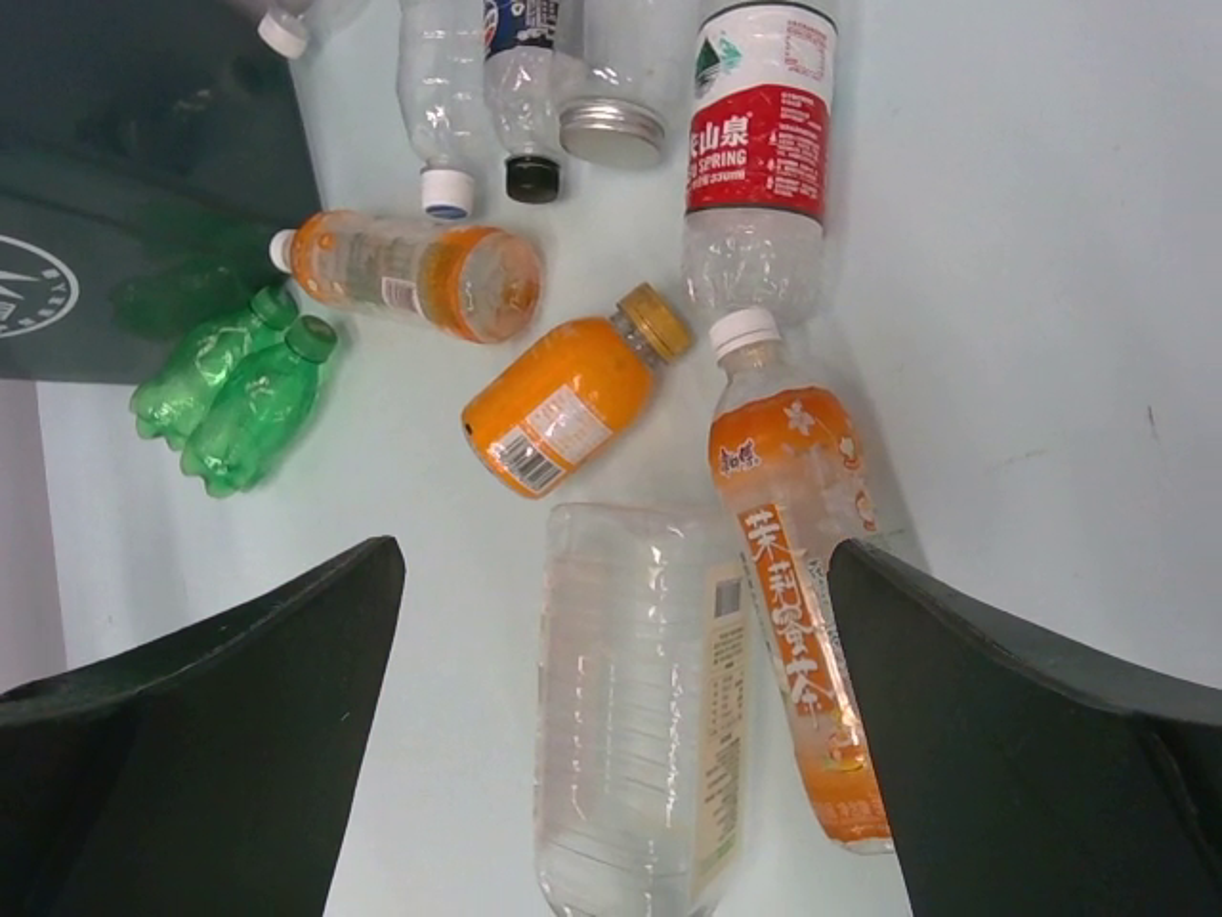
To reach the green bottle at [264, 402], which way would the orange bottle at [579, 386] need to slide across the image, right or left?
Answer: left
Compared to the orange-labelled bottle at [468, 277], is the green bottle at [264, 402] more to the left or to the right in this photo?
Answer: left
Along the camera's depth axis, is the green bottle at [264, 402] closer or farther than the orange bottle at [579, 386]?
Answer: farther
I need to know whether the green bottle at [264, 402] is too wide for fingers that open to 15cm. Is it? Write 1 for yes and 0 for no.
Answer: 0
